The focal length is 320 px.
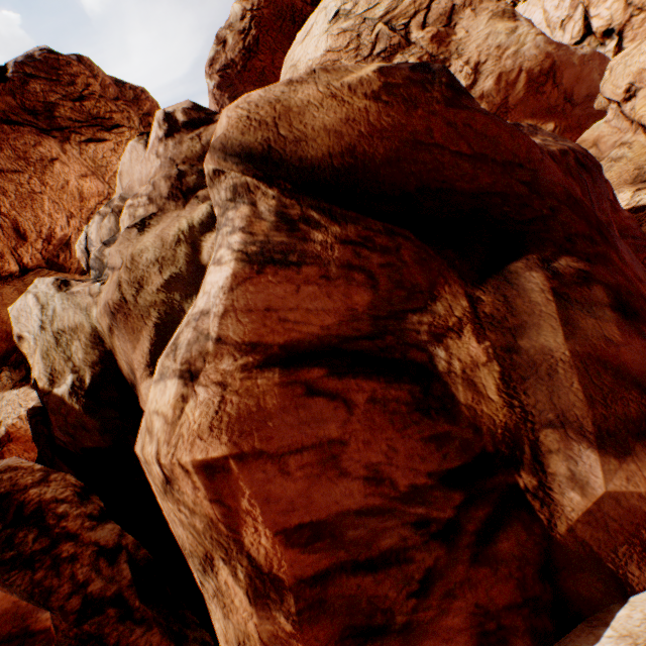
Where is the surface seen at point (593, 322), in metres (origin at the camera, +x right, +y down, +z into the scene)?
(3.74, -0.01, 4.48)

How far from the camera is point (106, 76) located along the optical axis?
26.0 m

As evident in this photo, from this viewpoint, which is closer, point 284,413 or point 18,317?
point 284,413

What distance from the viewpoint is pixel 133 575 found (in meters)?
6.32

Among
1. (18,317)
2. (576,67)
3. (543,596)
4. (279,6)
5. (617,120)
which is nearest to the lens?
(543,596)

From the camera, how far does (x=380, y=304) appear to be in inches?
189

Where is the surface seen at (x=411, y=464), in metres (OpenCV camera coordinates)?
(1.06, 1.70, 3.88)

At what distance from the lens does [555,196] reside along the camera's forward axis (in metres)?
5.50

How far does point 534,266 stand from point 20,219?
2729cm

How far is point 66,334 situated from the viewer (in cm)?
716

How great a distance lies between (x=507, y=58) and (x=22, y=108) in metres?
34.5

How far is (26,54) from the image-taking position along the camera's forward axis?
22.8 m

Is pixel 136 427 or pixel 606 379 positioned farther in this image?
pixel 136 427

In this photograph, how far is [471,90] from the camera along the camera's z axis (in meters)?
25.2

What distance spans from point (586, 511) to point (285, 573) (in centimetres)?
353

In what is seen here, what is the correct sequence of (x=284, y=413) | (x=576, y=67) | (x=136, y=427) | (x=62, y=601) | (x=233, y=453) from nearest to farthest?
(x=233, y=453) → (x=284, y=413) → (x=62, y=601) → (x=136, y=427) → (x=576, y=67)

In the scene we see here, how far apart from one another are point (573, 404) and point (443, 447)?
5.49 ft

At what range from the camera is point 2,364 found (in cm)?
2094

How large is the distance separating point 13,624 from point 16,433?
1853 centimetres

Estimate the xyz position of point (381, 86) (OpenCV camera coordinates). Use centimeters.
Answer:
(92, -373, 509)

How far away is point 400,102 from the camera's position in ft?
16.6

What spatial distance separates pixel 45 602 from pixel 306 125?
815cm

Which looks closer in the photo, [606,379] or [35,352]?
[606,379]
